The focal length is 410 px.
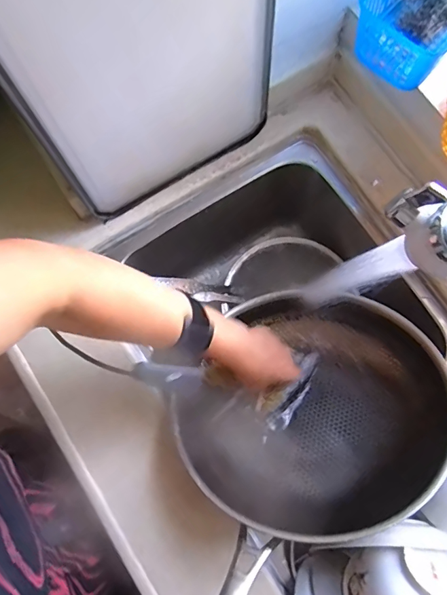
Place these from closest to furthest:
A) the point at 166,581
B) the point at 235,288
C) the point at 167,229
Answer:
the point at 166,581 → the point at 167,229 → the point at 235,288

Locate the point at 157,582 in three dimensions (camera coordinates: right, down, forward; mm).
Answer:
(-73, 319, 442)

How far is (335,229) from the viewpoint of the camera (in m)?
0.807

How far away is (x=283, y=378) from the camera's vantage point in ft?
1.654

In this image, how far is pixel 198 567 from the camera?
443mm

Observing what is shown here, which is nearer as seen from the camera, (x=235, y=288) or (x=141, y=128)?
(x=141, y=128)

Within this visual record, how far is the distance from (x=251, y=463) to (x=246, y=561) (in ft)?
0.486

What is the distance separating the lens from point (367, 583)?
1.296 ft

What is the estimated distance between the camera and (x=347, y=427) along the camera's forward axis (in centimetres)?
51.1

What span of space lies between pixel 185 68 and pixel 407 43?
0.823 feet

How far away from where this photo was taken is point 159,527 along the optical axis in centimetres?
46.4

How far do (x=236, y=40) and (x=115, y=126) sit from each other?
15.7 centimetres

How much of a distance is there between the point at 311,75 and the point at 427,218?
410mm

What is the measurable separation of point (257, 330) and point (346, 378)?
0.535 feet

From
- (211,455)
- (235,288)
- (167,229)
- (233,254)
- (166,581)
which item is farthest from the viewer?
(233,254)

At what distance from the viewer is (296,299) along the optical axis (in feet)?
1.934

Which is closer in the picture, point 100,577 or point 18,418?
point 100,577

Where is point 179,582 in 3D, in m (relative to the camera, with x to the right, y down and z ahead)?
(-0.048, 0.319, 0.440)

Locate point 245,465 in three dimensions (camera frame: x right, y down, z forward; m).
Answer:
(0.029, 0.214, 0.502)

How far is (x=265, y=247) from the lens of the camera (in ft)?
2.285

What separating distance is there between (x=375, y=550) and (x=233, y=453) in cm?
19.4

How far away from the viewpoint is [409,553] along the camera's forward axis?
1.311ft

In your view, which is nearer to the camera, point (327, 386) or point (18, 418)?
point (327, 386)
